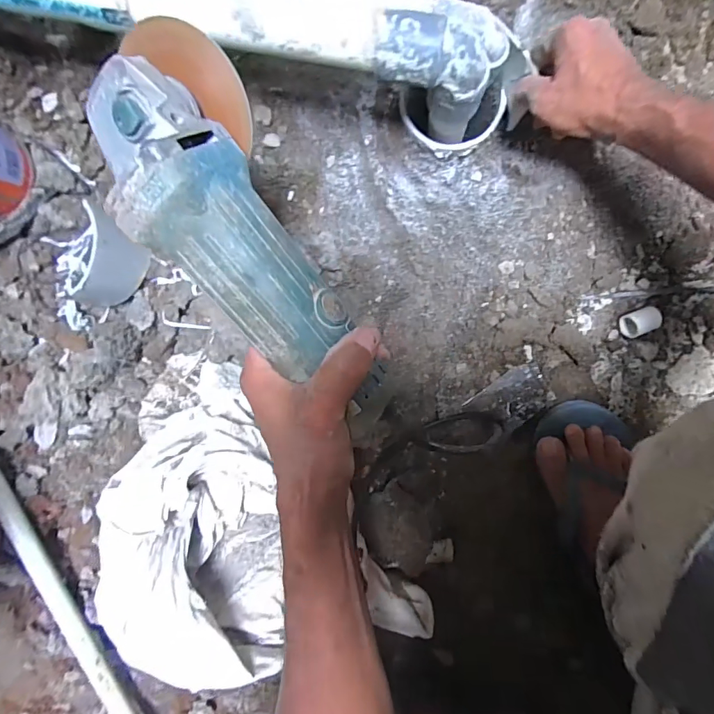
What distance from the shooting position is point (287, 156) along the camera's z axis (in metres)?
0.51

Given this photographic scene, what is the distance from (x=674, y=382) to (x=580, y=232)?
199 millimetres

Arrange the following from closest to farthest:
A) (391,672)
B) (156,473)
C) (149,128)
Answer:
(149,128) → (156,473) → (391,672)

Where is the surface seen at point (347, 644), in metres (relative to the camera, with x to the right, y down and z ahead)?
(-0.005, 0.186, 0.286)

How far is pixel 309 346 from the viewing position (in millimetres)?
267

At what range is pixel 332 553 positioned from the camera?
0.29 meters

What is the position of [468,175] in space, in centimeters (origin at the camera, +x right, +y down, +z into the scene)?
(13.1, -20.9, 50.5)

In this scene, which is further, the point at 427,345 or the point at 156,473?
the point at 427,345

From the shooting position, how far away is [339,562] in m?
0.29

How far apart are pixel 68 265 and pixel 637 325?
0.62m

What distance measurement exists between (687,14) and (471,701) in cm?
77.6

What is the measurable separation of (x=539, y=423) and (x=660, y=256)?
0.738 feet

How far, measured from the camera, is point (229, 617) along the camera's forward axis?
43.5 centimetres

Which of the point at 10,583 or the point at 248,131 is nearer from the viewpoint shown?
the point at 248,131

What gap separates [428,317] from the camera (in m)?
0.49

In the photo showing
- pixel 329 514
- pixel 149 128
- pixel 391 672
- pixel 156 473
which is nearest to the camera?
pixel 149 128

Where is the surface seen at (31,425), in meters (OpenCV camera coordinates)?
(-0.379, 0.081, 0.541)

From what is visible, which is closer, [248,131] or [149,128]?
[149,128]

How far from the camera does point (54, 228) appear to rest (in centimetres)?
51.4

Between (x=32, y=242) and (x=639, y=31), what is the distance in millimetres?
691

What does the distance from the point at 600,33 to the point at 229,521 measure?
0.56 m

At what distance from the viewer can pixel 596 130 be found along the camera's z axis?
36.4cm

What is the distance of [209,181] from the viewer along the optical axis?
242mm
